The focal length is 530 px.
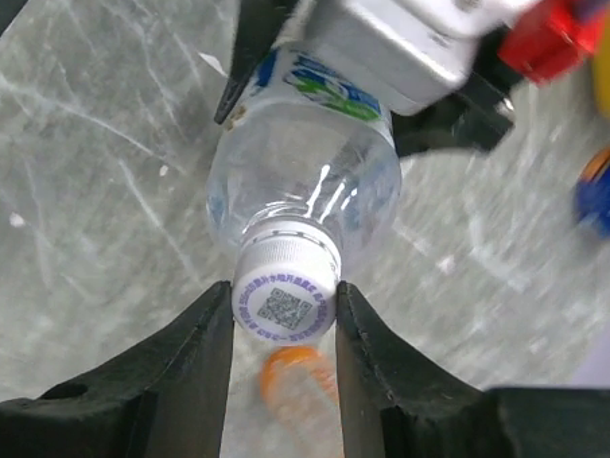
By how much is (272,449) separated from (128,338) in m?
0.192

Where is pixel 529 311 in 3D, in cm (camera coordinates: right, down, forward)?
(26.0, 9.6, 61.1)

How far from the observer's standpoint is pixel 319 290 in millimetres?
146

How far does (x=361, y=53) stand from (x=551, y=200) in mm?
503

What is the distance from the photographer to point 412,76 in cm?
13.9

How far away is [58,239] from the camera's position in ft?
1.251

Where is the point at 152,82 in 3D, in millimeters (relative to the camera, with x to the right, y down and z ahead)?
(-109, -105, 378)

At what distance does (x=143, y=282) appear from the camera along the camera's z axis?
1.365 feet

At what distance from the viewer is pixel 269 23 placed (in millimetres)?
193

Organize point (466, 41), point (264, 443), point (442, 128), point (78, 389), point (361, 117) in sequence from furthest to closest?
point (264, 443) > point (442, 128) > point (361, 117) > point (466, 41) > point (78, 389)

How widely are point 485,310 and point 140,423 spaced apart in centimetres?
55.8

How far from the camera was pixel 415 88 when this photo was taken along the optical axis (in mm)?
143

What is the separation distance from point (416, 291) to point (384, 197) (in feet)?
1.170

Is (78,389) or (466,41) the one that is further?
(466,41)

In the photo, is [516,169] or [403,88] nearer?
[403,88]

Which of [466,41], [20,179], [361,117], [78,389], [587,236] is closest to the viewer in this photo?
[78,389]

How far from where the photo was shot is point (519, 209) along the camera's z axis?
1.831ft

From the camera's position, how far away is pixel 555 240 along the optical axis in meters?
0.594

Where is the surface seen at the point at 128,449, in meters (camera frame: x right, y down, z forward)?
(-0.023, 0.028, 0.068)

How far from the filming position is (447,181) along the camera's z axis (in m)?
0.509

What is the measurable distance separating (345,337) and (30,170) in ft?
1.057

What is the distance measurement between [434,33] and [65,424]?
12.2cm

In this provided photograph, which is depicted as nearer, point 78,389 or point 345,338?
point 78,389
